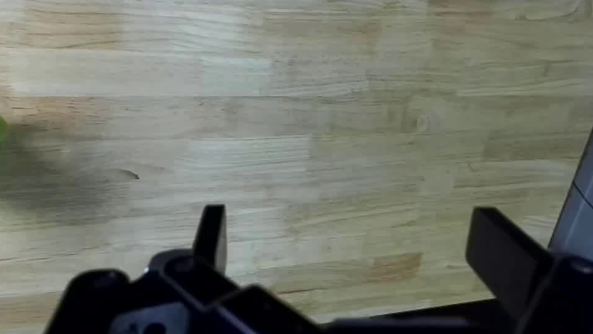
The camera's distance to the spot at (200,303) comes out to 4 inches.
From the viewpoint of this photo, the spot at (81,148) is 20 inches away.
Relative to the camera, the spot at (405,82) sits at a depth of 24 inches.
